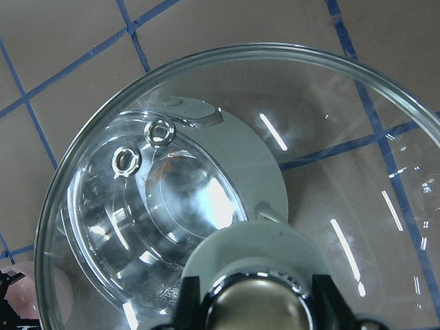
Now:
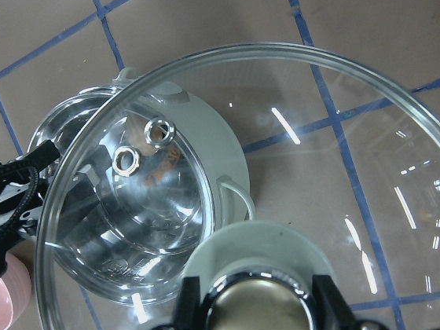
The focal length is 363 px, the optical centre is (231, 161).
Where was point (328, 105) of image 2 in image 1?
[372, 120]
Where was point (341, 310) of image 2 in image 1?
on the gripper
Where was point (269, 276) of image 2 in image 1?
moved
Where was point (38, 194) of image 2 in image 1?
moved
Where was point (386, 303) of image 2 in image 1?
hidden
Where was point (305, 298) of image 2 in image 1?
moved
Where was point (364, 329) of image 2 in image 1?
on the gripper
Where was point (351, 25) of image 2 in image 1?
[399, 34]
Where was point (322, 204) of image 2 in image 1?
[367, 225]
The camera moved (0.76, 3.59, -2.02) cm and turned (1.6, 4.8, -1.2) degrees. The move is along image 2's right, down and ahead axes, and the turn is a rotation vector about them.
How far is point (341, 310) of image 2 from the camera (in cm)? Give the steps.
In image 1: it moves with the camera, so can't triangulate
Depth ≈ 12.0 cm
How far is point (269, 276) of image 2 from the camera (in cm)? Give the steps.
In image 1: it moved, so can't triangulate
Depth ≈ 13.4 cm
